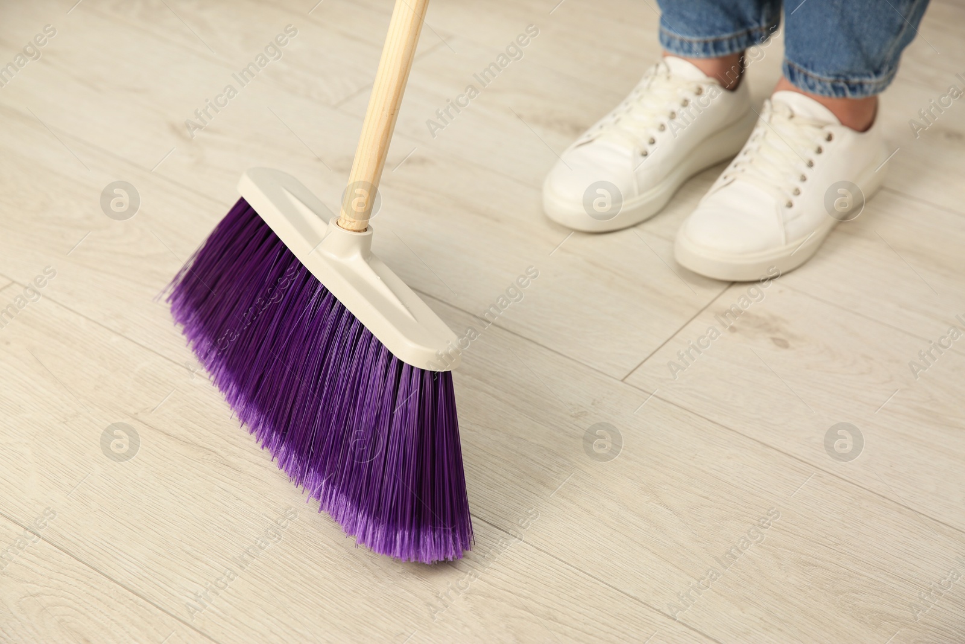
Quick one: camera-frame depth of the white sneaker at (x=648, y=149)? The camera sees the white sneaker at (x=648, y=149) at a depth of 1.33 metres.
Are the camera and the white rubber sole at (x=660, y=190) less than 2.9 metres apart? yes
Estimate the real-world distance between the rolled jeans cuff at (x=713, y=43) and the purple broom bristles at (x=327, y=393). distance from the rolled jeans cuff at (x=713, y=43) to the purple broom bristles at (x=327, y=393) is roughly 0.56 metres
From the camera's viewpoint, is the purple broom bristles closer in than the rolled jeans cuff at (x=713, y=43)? yes
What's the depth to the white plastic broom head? The distance between the camera and the white plastic broom head comes out to 1.04 metres.
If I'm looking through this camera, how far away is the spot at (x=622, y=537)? The spot at (x=622, y=537) appears at a camera distance of 1.05 metres.
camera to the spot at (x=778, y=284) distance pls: The spot at (x=778, y=284) is at a depth of 1.28 metres.
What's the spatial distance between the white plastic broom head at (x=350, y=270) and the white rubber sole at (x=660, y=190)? The real-world distance between the white plastic broom head at (x=350, y=270) and the white rubber sole at (x=660, y=190) is approximately 0.42 metres.
